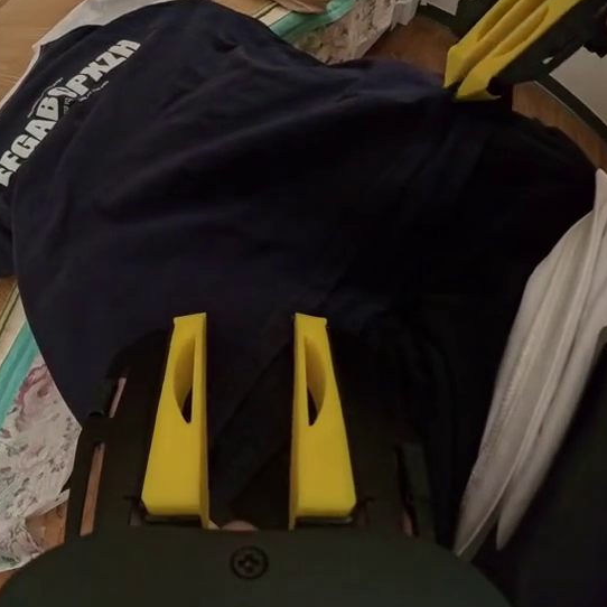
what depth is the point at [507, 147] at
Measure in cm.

17.0cm

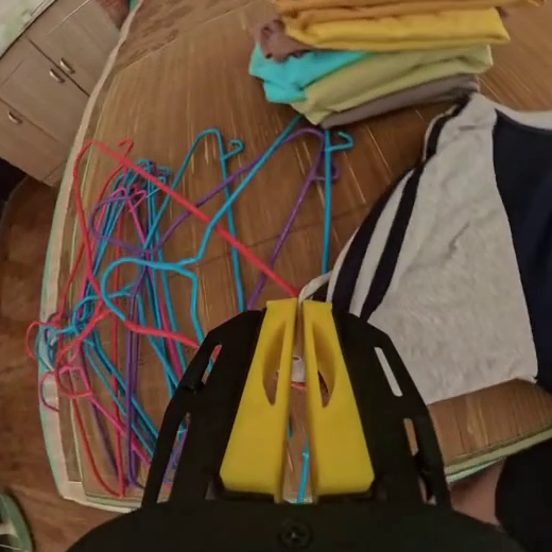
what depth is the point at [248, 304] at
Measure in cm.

30.3cm

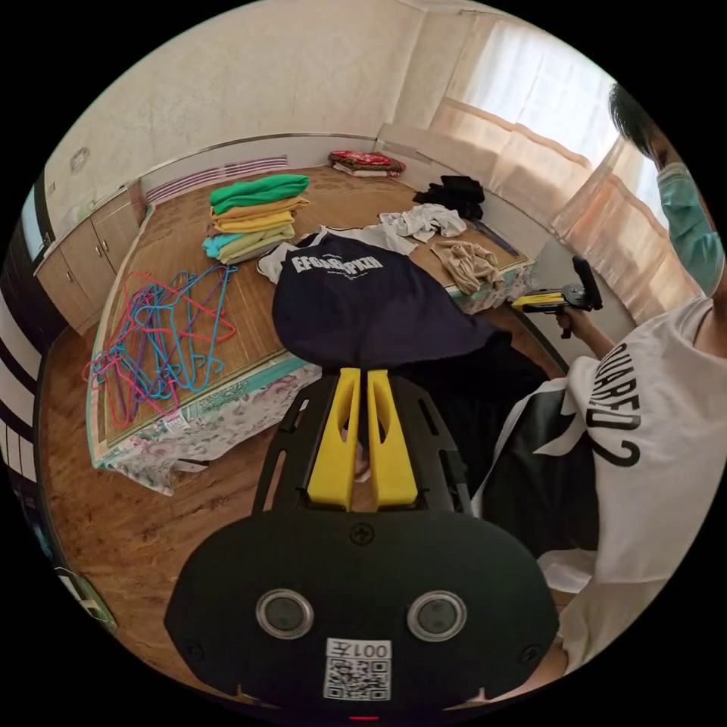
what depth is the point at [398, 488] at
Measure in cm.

6.3cm

